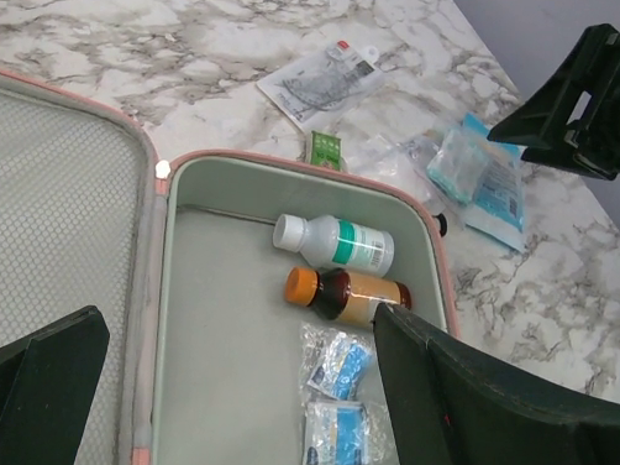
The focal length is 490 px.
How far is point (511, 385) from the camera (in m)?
0.08
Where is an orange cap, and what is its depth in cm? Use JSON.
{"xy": [303, 280], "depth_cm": 38.1}
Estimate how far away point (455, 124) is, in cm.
62.0
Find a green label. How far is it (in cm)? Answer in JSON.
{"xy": [345, 249], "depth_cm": 40.2}
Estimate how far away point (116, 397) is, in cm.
25.5
